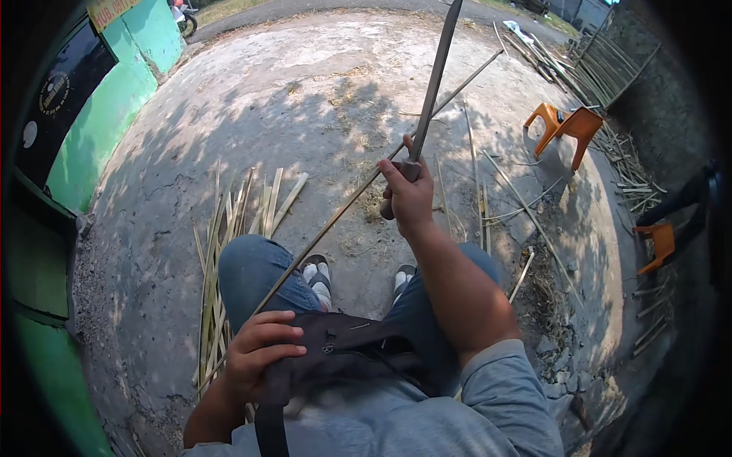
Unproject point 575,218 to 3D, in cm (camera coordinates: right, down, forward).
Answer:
(107.4, -7.4, 85.2)

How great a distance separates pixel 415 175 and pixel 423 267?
14.1 cm

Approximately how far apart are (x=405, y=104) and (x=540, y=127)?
0.857m

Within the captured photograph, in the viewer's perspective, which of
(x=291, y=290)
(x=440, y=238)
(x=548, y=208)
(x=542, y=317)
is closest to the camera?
(x=440, y=238)

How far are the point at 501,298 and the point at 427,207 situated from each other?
0.583 feet

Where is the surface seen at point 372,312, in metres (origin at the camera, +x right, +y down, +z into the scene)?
(0.016, 0.267, 0.754)

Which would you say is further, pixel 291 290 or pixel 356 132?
pixel 356 132

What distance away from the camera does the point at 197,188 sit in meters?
0.838

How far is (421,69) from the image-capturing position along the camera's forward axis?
3.929 ft

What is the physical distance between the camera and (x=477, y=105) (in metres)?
1.074

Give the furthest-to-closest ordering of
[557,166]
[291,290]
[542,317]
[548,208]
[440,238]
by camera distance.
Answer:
[557,166] → [548,208] → [542,317] → [291,290] → [440,238]

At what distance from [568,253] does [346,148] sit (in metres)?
1.164

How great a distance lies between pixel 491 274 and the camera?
363 mm

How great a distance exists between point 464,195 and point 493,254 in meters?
0.269

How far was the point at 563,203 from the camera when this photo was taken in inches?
34.15

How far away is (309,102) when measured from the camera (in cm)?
106.7

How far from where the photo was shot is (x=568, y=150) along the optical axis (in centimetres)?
96.3

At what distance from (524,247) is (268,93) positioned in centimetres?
152.7

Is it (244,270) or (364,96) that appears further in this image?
(364,96)

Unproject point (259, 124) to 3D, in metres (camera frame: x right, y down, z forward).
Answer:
(-0.544, -0.547, 1.000)

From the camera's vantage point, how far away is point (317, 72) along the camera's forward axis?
115.9 cm

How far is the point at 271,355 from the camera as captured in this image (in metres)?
0.201
